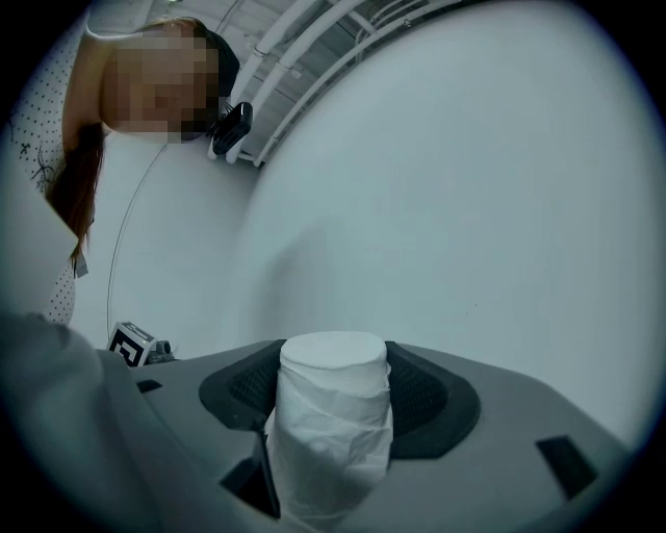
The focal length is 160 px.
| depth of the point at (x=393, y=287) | 14.0 cm |
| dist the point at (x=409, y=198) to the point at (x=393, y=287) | 9.4 cm |
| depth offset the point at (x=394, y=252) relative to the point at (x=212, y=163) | -92.0 cm |
